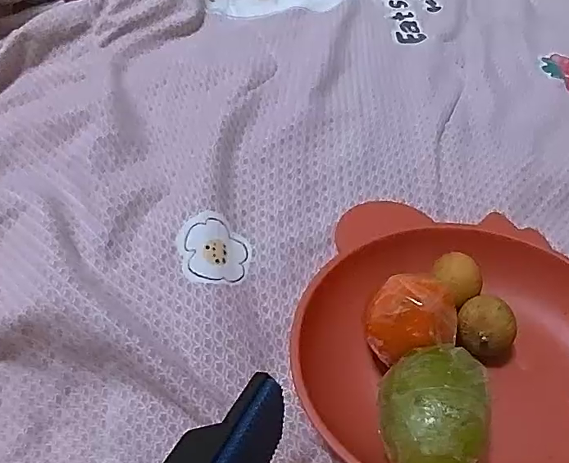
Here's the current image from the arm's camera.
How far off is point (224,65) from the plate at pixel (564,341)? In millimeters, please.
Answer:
247 mm
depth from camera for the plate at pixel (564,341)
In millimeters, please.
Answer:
200 mm
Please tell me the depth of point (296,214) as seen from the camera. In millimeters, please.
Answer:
238 mm
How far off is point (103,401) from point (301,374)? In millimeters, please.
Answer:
80 mm
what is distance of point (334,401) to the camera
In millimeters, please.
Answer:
182 mm
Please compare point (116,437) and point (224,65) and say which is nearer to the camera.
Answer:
Point (116,437)
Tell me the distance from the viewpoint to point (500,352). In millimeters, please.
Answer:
193 mm
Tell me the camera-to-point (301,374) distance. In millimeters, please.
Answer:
178 mm
